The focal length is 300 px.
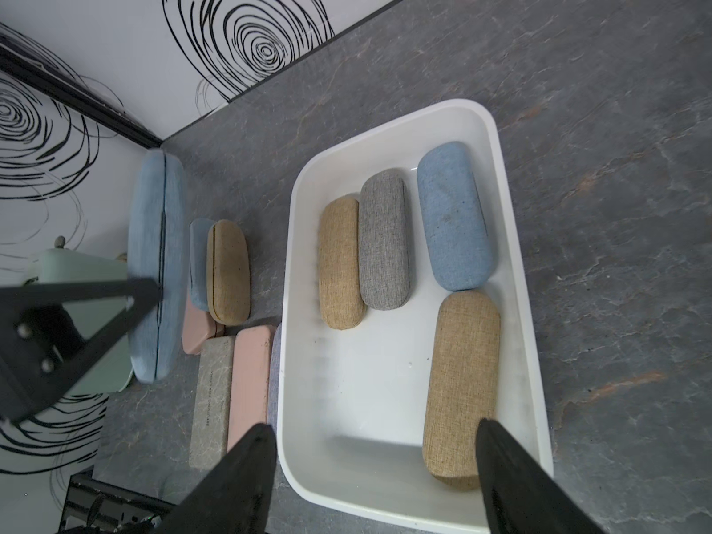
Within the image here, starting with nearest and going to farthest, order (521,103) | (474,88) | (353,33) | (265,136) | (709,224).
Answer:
1. (709,224)
2. (521,103)
3. (474,88)
4. (353,33)
5. (265,136)

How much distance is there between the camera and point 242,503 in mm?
77

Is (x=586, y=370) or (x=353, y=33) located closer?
(x=586, y=370)

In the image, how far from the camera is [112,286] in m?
0.201

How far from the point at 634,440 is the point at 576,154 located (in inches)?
9.62

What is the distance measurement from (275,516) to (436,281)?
1.085 ft

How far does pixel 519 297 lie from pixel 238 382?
1.205 ft

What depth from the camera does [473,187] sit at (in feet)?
1.002

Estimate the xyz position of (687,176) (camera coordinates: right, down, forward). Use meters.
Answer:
(0.288, -0.073, 0.240)

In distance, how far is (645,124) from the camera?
0.868 feet

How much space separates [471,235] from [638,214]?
5.73 inches

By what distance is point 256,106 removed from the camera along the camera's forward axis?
61.9 cm

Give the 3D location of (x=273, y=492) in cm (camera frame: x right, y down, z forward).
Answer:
(-10.2, 26.4, 38.2)

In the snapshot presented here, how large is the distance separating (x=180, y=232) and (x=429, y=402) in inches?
9.71

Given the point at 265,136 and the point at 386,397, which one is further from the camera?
the point at 265,136

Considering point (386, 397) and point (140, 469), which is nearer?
point (386, 397)

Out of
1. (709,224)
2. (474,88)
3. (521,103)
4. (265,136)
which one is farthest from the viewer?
(265,136)

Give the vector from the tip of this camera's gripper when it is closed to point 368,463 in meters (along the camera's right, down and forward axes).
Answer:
(0.007, 0.140, 0.215)

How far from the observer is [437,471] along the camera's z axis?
0.258m

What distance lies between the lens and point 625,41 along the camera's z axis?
11.42 inches

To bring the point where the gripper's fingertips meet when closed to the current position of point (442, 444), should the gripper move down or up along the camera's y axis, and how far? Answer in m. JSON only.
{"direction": "down", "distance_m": 0.095}

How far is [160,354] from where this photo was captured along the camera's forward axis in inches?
8.93

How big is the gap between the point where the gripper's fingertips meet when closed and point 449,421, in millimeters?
197

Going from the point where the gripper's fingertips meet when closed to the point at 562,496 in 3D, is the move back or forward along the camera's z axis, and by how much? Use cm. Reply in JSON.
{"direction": "back", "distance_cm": 3.4}

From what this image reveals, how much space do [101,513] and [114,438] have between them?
109 mm

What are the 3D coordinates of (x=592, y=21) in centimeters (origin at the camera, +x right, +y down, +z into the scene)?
(26.2, -25.3, 31.2)

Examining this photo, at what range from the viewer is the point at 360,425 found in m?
0.341
